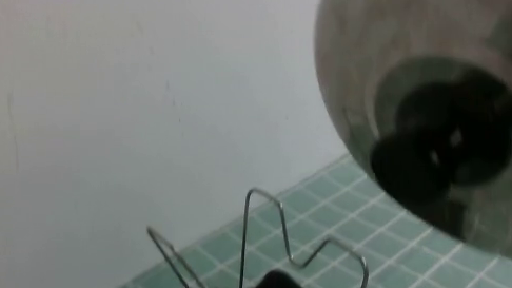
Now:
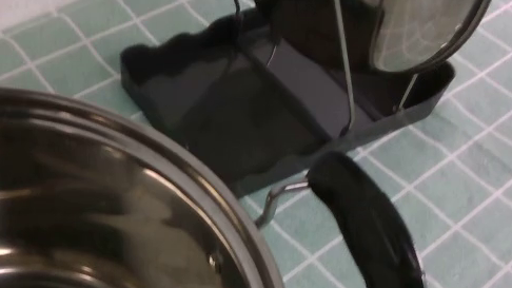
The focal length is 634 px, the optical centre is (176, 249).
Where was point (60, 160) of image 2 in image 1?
out of view
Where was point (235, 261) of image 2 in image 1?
out of view
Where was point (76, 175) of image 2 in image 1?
out of view
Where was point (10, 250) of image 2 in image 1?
out of view
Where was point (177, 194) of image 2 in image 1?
out of view
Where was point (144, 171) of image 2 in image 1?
out of view
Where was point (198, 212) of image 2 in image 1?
out of view
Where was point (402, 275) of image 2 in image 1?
out of view
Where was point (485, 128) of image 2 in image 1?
out of view
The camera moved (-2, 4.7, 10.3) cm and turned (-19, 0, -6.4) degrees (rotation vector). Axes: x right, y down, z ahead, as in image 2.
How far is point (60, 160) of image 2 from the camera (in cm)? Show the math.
Match in image 1: out of view, so can't triangulate
Depth ≈ 30.2 cm
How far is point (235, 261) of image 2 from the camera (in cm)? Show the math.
Match in image 1: out of view, so can't triangulate
Depth ≈ 25.3 cm
